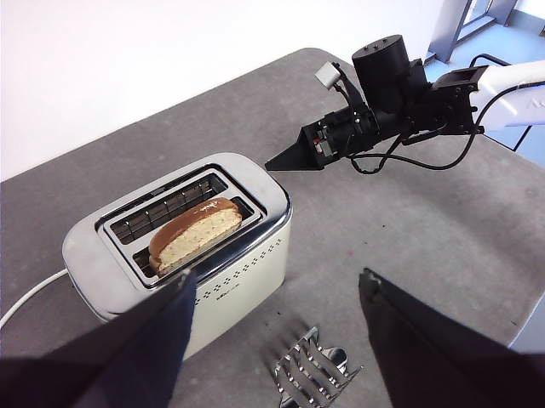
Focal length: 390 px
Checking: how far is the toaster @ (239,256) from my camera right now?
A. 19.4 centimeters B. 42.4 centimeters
B
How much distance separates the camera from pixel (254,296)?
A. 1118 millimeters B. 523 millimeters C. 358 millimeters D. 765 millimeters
B
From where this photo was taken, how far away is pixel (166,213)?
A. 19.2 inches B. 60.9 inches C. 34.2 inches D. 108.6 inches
A
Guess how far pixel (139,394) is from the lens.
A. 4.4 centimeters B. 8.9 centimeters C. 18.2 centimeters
B
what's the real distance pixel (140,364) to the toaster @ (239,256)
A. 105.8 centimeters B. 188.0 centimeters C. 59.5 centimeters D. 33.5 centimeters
D
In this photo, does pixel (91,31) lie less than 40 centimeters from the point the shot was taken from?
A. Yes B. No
B
